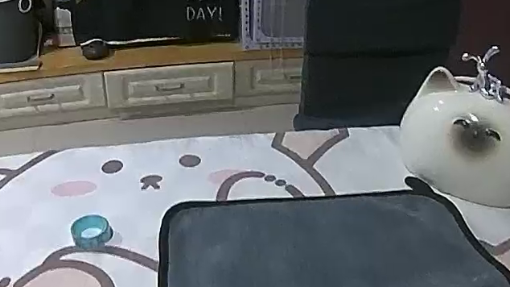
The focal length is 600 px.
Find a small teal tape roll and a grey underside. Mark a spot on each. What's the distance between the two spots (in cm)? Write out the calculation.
Small teal tape roll: at (92, 229), depth ≈ 57.2 cm
Grey underside: at (267, 276), depth ≈ 51.7 cm
Offset in the image plane ≈ 17.5 cm
Depth offset = 57.2 - 51.7 = 5.5 cm
Straight-line distance = √(offset in the image plane² + depth offset²) = √(17.5² + 5.5²) = 18.3 cm
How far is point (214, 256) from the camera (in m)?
0.537
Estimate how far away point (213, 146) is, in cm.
69.9
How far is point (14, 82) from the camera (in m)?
2.069
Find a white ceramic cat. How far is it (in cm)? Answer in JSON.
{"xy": [481, 149], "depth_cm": 59.1}
